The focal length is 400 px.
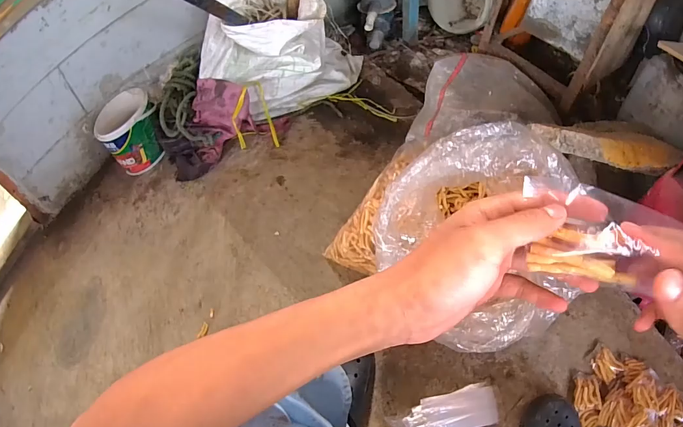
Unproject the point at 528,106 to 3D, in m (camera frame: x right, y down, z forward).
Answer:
(0.406, -0.263, 0.825)

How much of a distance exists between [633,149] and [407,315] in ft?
2.268

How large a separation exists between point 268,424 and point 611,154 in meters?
0.724

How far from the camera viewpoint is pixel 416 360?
723 millimetres

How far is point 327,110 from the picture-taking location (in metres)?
1.094

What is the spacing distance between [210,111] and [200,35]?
0.981ft

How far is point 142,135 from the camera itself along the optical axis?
102.0 cm

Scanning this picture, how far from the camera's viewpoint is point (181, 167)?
1041 millimetres

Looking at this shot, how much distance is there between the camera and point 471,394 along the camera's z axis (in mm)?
645

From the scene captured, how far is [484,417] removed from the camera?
623 millimetres

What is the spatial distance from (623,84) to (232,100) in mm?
1267

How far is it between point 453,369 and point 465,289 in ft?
1.933

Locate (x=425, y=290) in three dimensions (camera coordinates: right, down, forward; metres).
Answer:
(0.043, 0.040, 0.201)

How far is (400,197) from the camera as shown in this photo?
59.9 centimetres

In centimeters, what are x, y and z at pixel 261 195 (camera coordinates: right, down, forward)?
(-19.9, -4.9, 97.8)

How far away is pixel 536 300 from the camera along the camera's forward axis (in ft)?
0.807

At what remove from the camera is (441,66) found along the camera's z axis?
889 millimetres
